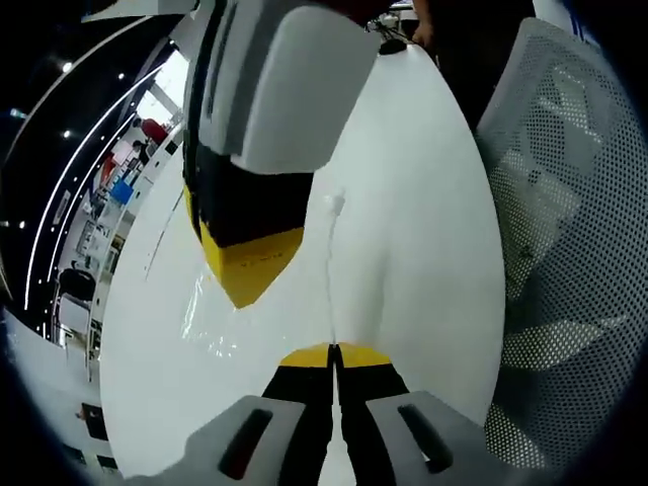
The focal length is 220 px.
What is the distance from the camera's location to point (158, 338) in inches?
9.45

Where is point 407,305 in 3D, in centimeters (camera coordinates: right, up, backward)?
(5.5, -4.4, -13.8)

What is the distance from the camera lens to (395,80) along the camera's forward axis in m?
0.285

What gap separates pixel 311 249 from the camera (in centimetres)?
19.3

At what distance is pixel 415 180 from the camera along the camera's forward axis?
180mm

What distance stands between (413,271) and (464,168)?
0.373ft

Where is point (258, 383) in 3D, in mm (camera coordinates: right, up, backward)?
(-62, -125, -152)

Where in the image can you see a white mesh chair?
[567,233]

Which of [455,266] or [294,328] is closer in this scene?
[455,266]

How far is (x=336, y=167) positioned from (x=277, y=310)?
16.2 centimetres

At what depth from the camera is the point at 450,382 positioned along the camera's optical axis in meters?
0.101

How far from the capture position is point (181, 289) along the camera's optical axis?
0.259 metres

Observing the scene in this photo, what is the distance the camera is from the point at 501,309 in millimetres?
106

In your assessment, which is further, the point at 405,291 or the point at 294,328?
the point at 294,328

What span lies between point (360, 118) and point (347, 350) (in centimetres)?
28.0

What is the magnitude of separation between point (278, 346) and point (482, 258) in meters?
0.176

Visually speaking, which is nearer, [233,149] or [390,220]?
[233,149]

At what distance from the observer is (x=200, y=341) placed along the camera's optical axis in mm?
199
